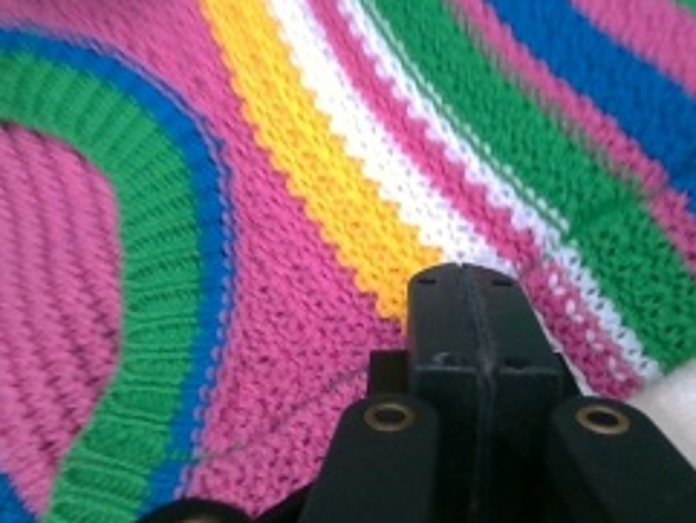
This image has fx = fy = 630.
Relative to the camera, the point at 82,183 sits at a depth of 5.6 in.
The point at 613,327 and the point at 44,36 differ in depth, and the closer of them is the point at 613,327.
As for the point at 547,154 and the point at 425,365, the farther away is the point at 547,154.
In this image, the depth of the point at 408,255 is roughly 4.6 in.
